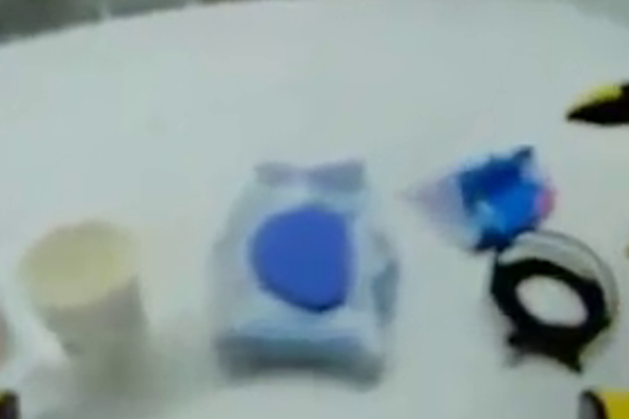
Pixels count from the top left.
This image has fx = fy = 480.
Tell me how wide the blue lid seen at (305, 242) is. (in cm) 7.6
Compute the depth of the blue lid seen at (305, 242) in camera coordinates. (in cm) 37.1
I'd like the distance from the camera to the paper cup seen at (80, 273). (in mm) 238
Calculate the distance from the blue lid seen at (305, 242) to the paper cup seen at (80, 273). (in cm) 18.1
